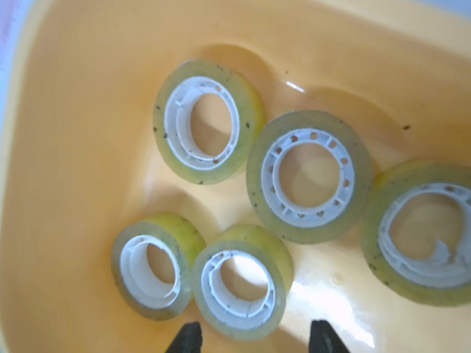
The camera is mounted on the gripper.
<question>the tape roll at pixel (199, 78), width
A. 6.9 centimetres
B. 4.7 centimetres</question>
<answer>B</answer>
